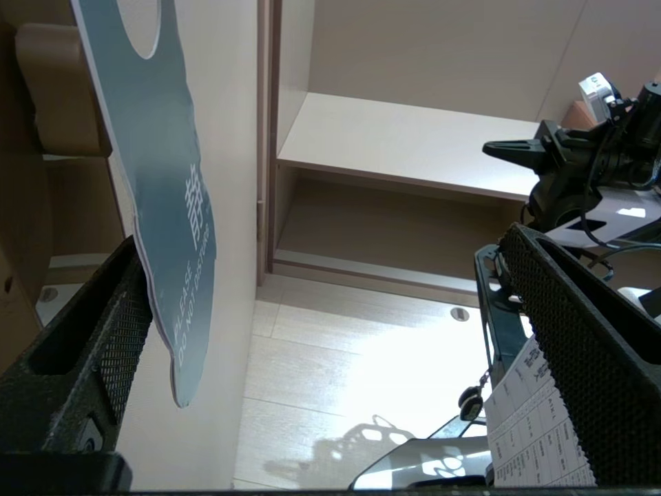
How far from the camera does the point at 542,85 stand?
4.606 feet

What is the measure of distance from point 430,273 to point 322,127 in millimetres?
574

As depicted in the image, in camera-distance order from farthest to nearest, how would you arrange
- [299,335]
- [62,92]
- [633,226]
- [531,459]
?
1. [299,335]
2. [633,226]
3. [531,459]
4. [62,92]

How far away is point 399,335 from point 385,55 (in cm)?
85.6

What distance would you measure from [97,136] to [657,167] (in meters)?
0.62

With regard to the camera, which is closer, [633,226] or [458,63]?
[633,226]

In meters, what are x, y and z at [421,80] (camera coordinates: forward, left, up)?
(1.435, -0.284, 0.530)

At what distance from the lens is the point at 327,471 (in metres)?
1.00

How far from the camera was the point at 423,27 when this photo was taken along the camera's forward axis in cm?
132.9

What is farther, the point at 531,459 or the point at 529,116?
the point at 529,116

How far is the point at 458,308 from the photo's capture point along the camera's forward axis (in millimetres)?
1439

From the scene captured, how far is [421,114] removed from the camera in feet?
4.87

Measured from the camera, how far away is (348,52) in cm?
140.0

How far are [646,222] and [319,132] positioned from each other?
35.10 inches

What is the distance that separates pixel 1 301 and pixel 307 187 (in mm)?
1560

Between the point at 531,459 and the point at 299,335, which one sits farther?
the point at 299,335

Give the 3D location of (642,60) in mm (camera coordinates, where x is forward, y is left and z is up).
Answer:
(1325, -882, 533)

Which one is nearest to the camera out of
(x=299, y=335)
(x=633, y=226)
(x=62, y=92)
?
(x=62, y=92)

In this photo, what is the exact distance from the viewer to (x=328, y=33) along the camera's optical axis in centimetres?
136.8

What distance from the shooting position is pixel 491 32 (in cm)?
131.8

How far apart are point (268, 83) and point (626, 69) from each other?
1064mm

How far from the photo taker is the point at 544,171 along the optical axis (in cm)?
58.6

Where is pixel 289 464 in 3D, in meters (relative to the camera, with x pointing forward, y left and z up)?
(0.994, 0.094, -0.491)
